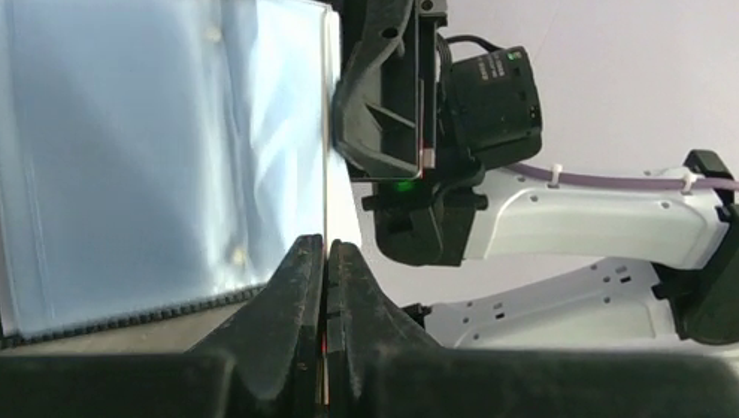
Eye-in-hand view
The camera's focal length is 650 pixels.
### Quick one: depth of the spot at pixel (x=185, y=20)? (in centimetres) Format: JSON
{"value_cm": 18.7}

### Quick one: depth of the spot at pixel (x=397, y=81)? (in centimetres) Format: JSON
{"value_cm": 30.6}

### Quick one: depth of the spot at pixel (x=215, y=235)? (in centimetres) Format: JSON
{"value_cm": 19.4}

### Quick one: depth of the spot at pixel (x=532, y=263)? (in centimetres) Format: JSON
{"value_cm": 87.2}

### Quick one: depth of the spot at pixel (x=373, y=117)? (in centimetres) Format: JSON
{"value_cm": 27.9}

### Quick one: depth of the spot at pixel (x=51, y=232)? (in centimetres) Format: JSON
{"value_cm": 17.3}

